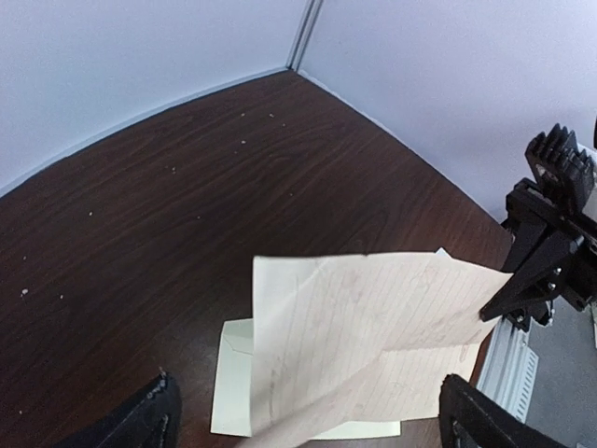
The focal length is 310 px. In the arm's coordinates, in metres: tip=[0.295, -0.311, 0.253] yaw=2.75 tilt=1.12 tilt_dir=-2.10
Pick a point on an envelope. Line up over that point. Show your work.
Envelope: at (230, 419)
Going straight down, the gripper lands at: (242, 426)
Gap right in the picture: about -0.012 m
Gap up in the picture: about 0.006 m
Picture right, in the arm's axes = (cos(yaw), sin(yaw)) = (cos(2.75), sin(2.75)) = (-0.924, 0.382)
Picture up, in the arm's axes = (-sin(yaw), cos(yaw)) = (-0.382, -0.924)
Move = gap right * picture right + gap up * picture up = -0.012 * (-0.924, 0.382) + 0.006 * (-0.382, -0.924) = (0.009, -0.010) m
Target = tip + move = (0.295, -0.311) + (0.009, -0.010) = (0.304, -0.321) m
Distance to move = sqrt(0.009^2 + (-0.010)^2) = 0.013 m
Lined up before moving (within 0.02 m)? 0.013 < 0.02, so yes
